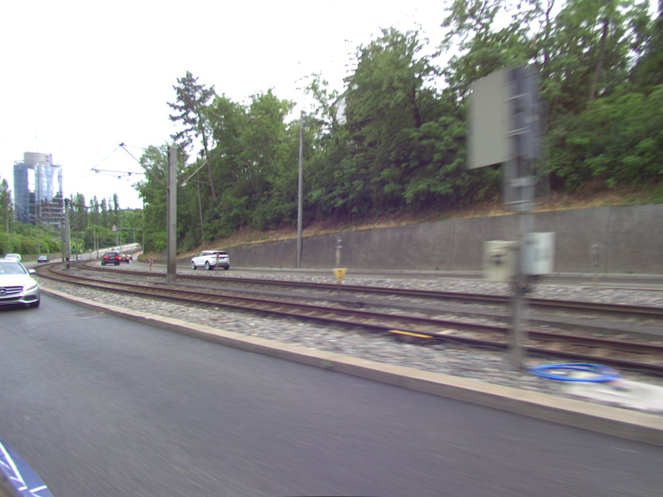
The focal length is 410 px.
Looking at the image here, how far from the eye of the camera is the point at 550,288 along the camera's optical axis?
11960 mm

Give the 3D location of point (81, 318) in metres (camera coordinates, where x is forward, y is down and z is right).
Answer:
(9.70, 1.59, -5.85)

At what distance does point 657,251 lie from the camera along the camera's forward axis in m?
17.3

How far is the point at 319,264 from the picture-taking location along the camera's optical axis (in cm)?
3030

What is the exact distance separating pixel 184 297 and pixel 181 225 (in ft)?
138

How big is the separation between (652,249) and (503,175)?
8.81 metres

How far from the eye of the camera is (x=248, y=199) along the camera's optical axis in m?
44.6

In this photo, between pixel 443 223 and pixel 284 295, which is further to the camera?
pixel 443 223

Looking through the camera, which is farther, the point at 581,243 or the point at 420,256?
the point at 420,256

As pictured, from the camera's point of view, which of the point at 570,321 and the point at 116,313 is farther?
the point at 116,313

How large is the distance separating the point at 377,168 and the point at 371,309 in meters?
18.9

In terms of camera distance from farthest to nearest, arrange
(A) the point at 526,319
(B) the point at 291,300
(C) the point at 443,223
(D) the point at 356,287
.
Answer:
(C) the point at 443,223
(D) the point at 356,287
(B) the point at 291,300
(A) the point at 526,319

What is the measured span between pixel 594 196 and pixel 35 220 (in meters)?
46.9

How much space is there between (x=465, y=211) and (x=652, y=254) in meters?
9.25

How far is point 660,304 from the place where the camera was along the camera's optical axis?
30.9ft

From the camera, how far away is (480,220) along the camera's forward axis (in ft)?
73.7

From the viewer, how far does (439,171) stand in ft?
81.9

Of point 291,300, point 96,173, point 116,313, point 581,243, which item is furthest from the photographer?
point 581,243

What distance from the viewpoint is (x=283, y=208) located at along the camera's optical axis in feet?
115

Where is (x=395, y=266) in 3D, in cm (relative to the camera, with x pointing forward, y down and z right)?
(2589, 111, 404)

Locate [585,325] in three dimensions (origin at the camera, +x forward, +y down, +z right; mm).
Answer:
(7773, 1411, 4775)

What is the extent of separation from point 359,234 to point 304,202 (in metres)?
7.60

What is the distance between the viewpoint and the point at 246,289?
15317mm
